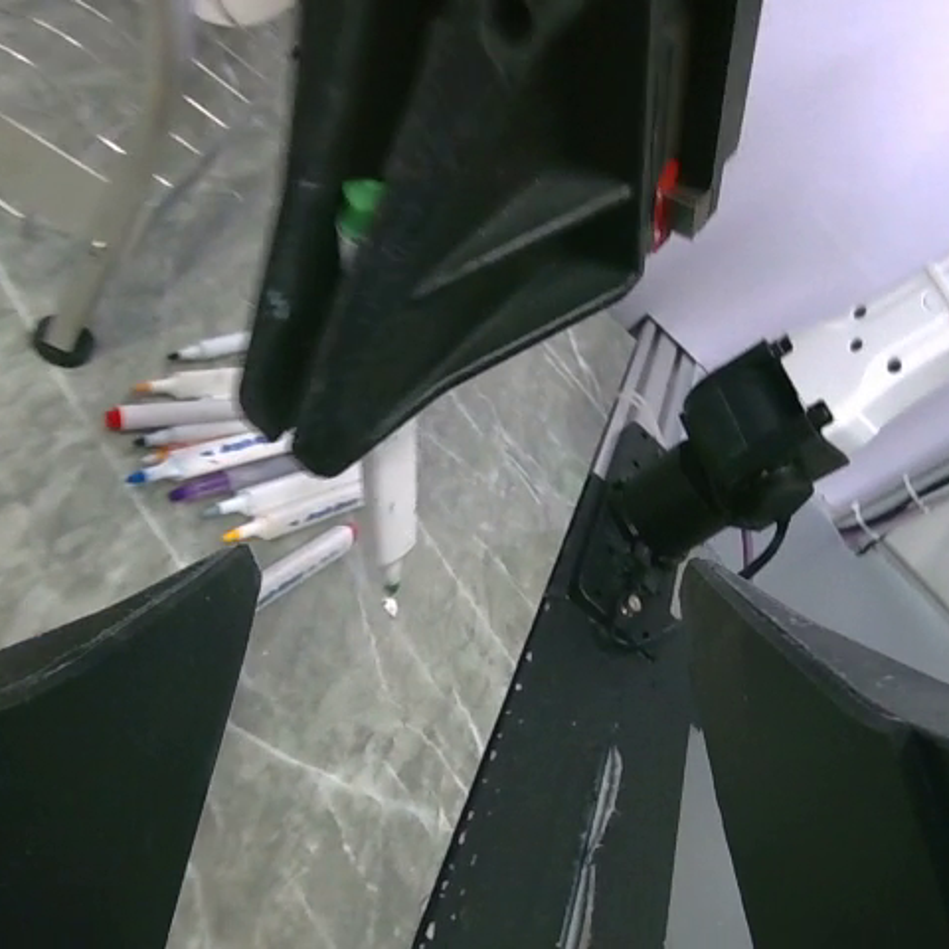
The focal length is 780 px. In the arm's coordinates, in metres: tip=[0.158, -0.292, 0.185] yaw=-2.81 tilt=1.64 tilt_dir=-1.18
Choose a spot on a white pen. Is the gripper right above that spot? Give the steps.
White pen: pixel (396, 505)
Where the gripper would land: (158, 831)
Offset right in the picture ~ -0.005 m (as if seen from straight overhead; perspective puts the point's pixel right of the landing spot)
Offset up in the picture ~ 0.031 m
Picture right, in the arm's axes = (cos(yaw), sin(yaw)) = (cos(-2.81), sin(-2.81)) = (-0.946, -0.326)
Picture up, in the arm's axes = (-sin(yaw), cos(yaw)) = (0.326, -0.946)
Move = offset right * picture right + offset up * picture up = -0.005 * (-0.946, -0.326) + 0.031 * (0.326, -0.946) = (0.015, -0.028) m
Goal = tip + move = (0.158, -0.292) + (0.015, -0.028) = (0.173, -0.320) m
Distance to move = sqrt(0.015**2 + (-0.028)**2) = 0.032 m
Lined up (within 0.02 m)? 0.032 >= 0.02, so no
